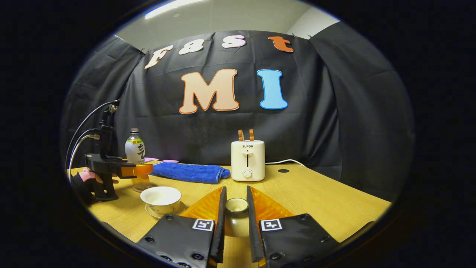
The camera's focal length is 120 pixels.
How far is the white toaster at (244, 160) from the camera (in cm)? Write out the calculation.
Real size ≈ 12.3 cm
Edges: (231, 160), (264, 160)
Apparent size = 264 - 231 = 33 px
Distance from the camera = focal length · real size / apparent size = 120 · 12.3 / 33 = 44.7 cm
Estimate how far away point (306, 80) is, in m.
0.588
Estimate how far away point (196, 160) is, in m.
0.751
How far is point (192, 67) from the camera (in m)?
0.703
